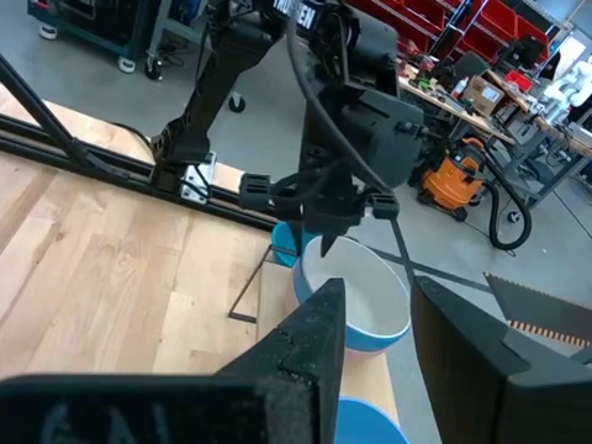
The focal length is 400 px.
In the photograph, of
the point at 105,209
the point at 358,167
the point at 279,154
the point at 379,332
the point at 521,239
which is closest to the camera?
the point at 358,167

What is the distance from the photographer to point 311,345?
0.066m

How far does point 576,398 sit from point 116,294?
0.674m

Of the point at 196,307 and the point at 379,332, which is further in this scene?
the point at 196,307

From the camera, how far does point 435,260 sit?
274.9cm

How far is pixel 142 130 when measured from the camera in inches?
95.64

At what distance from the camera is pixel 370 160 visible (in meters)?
0.349

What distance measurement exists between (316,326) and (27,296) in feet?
2.065

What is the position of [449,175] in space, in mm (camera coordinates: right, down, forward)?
(1273, -382, 3187)

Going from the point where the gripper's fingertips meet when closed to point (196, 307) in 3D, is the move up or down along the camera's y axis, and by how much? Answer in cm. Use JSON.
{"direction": "down", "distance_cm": 12.2}

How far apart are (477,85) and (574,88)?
745 millimetres

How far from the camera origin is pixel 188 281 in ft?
2.318

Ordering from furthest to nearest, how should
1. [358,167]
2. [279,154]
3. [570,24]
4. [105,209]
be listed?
[570,24]
[279,154]
[105,209]
[358,167]

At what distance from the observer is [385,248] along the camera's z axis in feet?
8.577

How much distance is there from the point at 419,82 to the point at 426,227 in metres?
1.221

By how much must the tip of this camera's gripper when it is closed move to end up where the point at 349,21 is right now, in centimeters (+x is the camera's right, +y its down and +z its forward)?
(2.8, -20.1, 25.2)

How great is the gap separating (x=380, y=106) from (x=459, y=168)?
306.8cm

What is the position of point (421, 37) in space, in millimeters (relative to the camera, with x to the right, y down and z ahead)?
(1321, -1940, 4079)

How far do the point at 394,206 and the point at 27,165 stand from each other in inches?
25.66

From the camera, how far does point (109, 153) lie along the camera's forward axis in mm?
817

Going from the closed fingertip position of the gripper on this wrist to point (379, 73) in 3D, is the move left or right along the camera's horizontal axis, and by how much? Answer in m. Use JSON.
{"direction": "right", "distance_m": 0.061}

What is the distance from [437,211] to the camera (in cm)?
332.4

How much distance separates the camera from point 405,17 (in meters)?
3.936

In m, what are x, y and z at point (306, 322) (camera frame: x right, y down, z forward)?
(0.002, 0.019, 0.077)

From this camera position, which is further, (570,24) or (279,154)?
(570,24)

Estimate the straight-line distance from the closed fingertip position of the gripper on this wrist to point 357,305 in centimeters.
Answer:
50.3

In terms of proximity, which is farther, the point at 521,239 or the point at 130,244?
the point at 521,239
